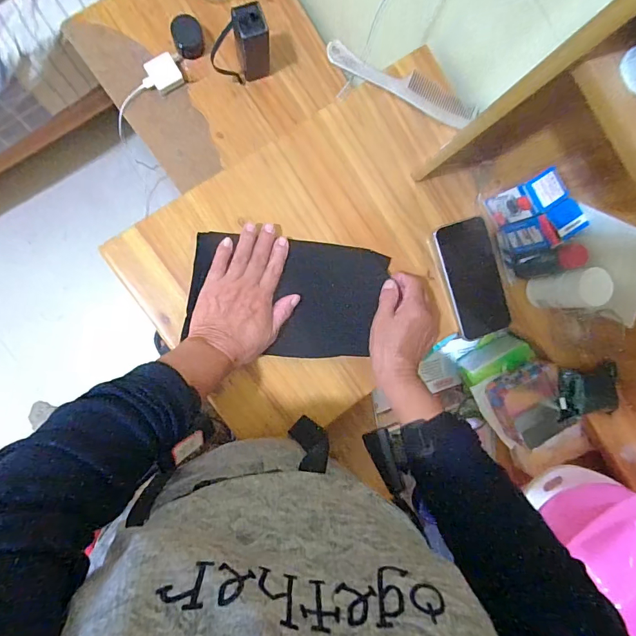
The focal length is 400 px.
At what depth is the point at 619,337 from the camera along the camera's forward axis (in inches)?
20.95

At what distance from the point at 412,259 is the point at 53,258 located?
1.24 meters

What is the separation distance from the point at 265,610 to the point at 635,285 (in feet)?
1.69

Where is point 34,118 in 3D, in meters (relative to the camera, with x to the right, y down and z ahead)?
(-0.637, -0.448, 0.893)

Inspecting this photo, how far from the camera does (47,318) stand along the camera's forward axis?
132.0 centimetres

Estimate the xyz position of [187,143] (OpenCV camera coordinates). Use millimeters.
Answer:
(-244, -328, 745)

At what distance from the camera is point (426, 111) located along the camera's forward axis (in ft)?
1.77

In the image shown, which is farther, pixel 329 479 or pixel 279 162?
pixel 279 162

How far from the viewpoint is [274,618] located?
0.20m

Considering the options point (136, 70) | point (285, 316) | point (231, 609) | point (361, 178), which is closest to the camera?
point (231, 609)

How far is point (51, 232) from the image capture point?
4.108 feet

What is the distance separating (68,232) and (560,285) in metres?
1.36

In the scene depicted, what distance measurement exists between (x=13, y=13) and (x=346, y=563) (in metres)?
1.00

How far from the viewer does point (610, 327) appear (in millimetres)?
536

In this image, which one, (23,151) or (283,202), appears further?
(23,151)

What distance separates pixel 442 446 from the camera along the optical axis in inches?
16.38

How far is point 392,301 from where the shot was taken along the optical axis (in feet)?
1.58

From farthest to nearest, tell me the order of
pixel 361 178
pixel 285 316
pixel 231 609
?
pixel 361 178 > pixel 285 316 > pixel 231 609

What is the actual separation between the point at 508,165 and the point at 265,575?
0.55 m

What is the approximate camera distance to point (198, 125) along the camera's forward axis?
2.466ft

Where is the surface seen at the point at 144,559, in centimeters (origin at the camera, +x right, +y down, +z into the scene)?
(-9.5, 13.2, 21.8)

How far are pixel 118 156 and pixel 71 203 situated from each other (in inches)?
8.58

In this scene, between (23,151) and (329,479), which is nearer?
(329,479)
